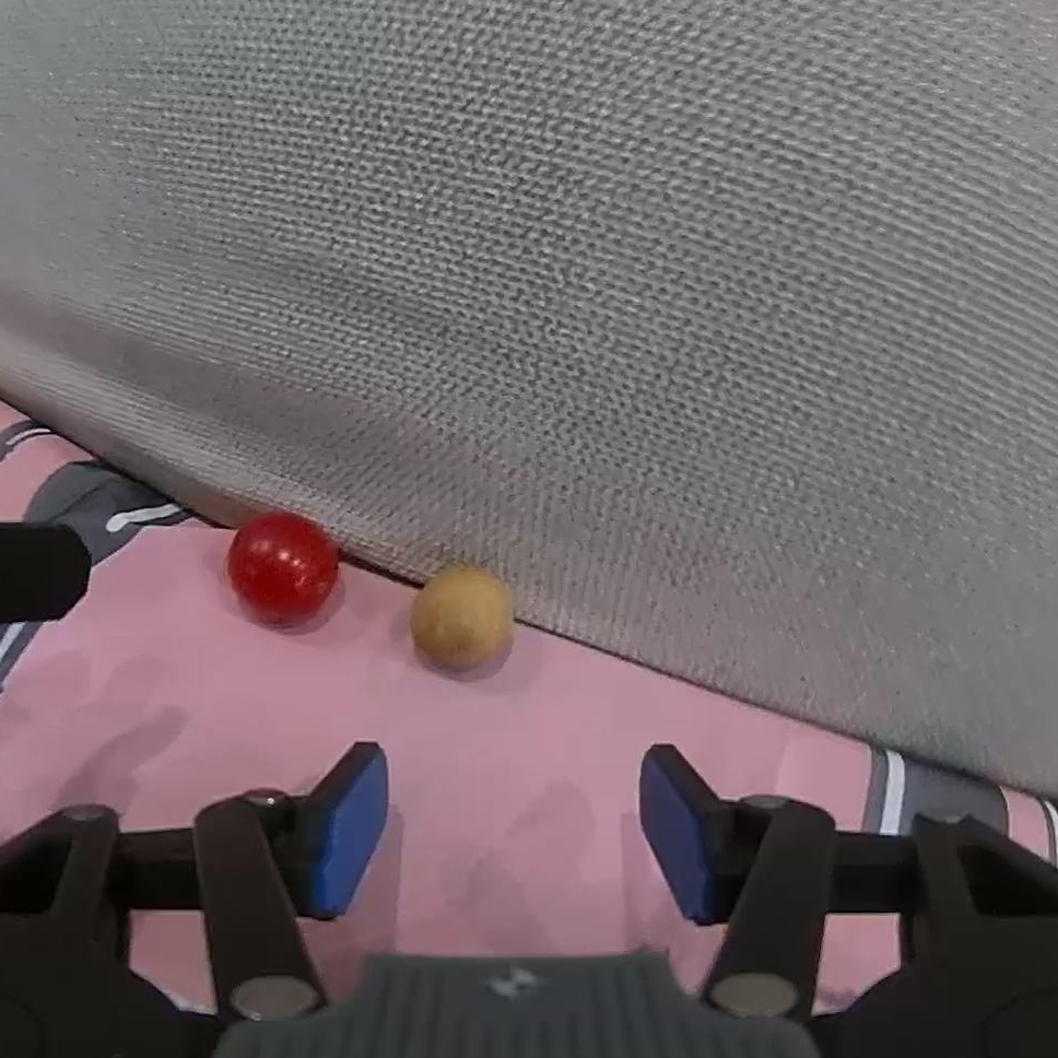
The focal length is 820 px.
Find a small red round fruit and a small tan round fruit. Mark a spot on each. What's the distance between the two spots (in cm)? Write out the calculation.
Small red round fruit: at (281, 565), depth ≈ 19.8 cm
Small tan round fruit: at (461, 616), depth ≈ 19.4 cm
Gap in the image plane ≈ 4.7 cm
Depth gap = 19.8 − 19.4 = 0.4 cm
Total distance = √(gap in the image plane² + depth gap²) = √(4.7² + 0.4²) = 4.7 cm
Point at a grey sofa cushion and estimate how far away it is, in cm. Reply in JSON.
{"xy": [694, 215], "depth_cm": 13.0}
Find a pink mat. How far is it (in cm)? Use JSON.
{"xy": [596, 740], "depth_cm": 19.8}
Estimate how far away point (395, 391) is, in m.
0.170
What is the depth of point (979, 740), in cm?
18.1
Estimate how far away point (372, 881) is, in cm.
17.7
